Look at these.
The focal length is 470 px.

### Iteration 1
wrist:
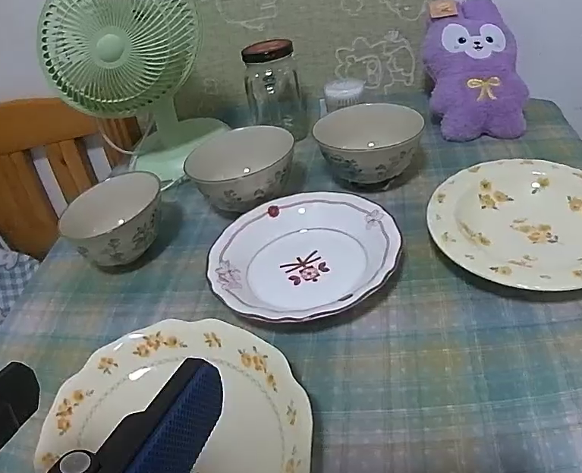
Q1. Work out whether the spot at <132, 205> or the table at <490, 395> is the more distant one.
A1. the spot at <132, 205>


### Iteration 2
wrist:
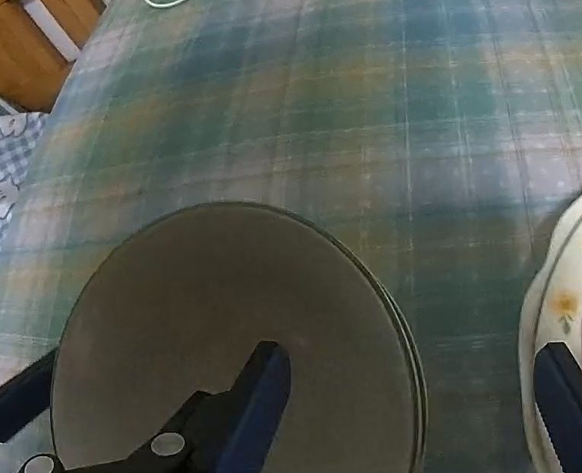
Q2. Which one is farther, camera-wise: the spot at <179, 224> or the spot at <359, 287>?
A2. the spot at <179, 224>

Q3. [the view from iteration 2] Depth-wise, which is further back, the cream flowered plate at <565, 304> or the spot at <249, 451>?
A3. the cream flowered plate at <565, 304>

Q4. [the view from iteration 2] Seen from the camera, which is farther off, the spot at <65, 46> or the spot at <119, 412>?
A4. the spot at <65, 46>

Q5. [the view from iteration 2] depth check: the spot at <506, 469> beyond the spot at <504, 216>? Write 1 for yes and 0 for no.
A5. 0

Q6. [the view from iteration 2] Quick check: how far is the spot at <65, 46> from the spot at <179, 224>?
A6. 0.820 metres

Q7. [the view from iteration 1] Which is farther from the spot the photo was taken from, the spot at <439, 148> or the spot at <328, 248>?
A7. the spot at <439, 148>

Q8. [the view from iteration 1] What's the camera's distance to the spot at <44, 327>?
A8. 0.455 metres

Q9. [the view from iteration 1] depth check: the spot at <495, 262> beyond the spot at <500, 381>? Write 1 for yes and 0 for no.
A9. 1

